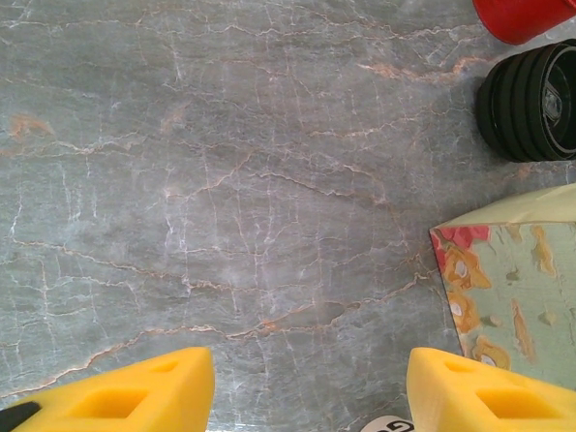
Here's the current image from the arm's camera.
<question>The red cup at (x=515, y=15): lateral and vertical shift needed to align the TCP? Answer in mm.</question>
<answer>170 mm to the right, then 92 mm up</answer>
<question>Looking down the gripper's axis, how far ahead of the tips is the red cup at (x=515, y=15)? Answer in mm.</question>
<answer>293 mm</answer>
